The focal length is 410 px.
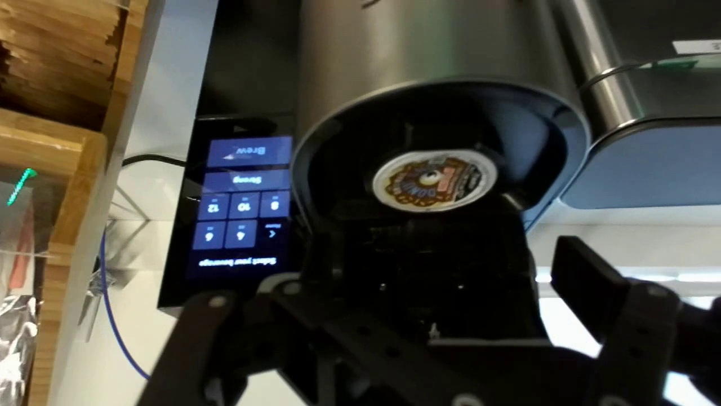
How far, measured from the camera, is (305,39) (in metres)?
0.172

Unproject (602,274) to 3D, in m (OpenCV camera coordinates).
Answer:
(0.074, 0.022, 0.127)

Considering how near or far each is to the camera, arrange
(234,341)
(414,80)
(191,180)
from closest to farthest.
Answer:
(234,341) < (414,80) < (191,180)

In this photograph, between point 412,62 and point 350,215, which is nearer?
point 412,62

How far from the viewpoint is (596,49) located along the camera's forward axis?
31.1 centimetres

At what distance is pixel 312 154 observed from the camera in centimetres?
15.3

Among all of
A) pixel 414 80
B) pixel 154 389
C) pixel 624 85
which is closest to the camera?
pixel 154 389

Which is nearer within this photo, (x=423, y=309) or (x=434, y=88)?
(x=434, y=88)

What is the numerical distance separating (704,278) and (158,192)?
4.319 feet

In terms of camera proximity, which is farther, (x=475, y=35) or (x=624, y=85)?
(x=624, y=85)

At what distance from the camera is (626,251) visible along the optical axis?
977mm

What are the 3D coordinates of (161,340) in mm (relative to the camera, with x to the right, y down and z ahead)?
(-397, 268, 810)

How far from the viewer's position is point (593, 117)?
29.8 cm

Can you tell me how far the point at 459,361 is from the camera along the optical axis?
9.0 cm

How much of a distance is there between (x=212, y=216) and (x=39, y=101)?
155 millimetres

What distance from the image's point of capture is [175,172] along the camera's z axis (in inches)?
27.59

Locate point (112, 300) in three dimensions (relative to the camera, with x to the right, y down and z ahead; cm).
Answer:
(-49.1, 18.8, 80.8)

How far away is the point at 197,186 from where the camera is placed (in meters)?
0.247

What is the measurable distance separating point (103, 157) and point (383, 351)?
164mm

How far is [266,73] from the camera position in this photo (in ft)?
0.935

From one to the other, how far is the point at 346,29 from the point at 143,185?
702 mm

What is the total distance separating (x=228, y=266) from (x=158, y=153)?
50.5cm

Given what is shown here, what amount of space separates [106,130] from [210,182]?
0.059m
